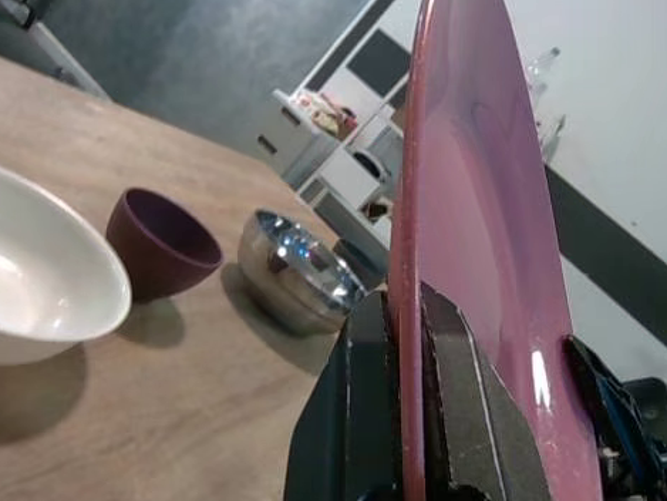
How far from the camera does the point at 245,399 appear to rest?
1.475 ft

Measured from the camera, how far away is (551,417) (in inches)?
8.63

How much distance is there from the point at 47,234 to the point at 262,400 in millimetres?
204

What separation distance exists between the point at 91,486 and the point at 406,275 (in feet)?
0.870

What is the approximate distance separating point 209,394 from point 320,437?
1.211 feet

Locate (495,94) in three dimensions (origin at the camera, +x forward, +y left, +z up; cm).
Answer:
(18.8, -5.4, 5.2)

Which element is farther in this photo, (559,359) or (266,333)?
(266,333)

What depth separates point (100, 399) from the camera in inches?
13.22

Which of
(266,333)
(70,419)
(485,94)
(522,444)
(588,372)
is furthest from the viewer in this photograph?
(266,333)

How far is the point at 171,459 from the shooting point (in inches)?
13.43

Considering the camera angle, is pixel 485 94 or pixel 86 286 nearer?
pixel 485 94

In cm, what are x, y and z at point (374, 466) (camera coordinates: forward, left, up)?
(6.5, -0.5, -2.4)

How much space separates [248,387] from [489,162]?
326 mm

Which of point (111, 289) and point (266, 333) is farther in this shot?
point (266, 333)

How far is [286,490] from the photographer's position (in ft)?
0.221

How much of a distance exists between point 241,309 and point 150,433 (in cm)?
22.5

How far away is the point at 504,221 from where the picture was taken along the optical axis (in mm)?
206

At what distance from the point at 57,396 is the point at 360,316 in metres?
0.281

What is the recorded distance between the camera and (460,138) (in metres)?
0.175

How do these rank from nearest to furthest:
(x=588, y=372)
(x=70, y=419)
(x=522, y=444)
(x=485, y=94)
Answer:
(x=522, y=444)
(x=485, y=94)
(x=588, y=372)
(x=70, y=419)

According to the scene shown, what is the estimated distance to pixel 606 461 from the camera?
259 millimetres

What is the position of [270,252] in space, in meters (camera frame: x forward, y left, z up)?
(0.568, 0.061, -0.002)

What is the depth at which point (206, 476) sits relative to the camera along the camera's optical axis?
35.2cm
